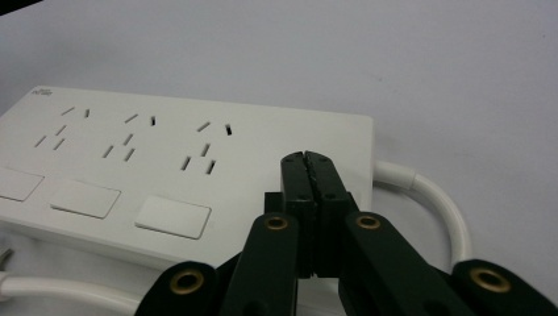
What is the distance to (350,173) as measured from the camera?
0.118m

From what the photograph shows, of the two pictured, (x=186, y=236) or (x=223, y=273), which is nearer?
(x=223, y=273)

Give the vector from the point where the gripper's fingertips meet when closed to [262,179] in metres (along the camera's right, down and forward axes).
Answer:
(-0.015, 0.001, 0.008)

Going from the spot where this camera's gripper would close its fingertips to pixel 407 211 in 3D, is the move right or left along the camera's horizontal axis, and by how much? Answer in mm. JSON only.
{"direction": "right", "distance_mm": 50}

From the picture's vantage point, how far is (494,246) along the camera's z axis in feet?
0.384

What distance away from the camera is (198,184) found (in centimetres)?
12.2

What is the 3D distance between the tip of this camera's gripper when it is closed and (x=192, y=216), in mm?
45

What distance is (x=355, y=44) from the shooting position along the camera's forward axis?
0.215 meters

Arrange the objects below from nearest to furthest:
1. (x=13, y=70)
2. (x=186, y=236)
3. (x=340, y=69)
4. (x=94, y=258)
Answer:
1. (x=186, y=236)
2. (x=94, y=258)
3. (x=340, y=69)
4. (x=13, y=70)

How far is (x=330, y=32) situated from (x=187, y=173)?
0.558ft

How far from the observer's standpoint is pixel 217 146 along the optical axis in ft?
0.440

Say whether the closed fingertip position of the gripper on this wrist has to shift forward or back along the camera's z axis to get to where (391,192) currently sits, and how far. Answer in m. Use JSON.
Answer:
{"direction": "forward", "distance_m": 0.024}

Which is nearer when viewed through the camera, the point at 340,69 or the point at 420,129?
the point at 420,129

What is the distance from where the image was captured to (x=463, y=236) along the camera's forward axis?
0.114m

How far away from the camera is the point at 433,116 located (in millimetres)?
164

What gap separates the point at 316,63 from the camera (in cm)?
20.5

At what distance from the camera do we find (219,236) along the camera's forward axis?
0.350 feet

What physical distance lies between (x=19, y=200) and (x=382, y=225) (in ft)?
0.502

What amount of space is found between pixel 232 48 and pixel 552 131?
211 mm

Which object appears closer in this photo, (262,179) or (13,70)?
(262,179)

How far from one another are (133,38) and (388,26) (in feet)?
0.719

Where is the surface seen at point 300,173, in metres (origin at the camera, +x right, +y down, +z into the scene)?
(0.007, 0.004, 0.089)

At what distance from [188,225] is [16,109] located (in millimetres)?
146

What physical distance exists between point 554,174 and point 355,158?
9.9 cm

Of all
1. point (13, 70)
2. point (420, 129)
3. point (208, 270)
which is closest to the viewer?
point (208, 270)

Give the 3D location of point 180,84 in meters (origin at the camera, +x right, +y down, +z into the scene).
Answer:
(-0.070, -0.053, 0.205)

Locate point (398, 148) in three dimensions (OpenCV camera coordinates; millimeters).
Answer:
(64, -6, 152)
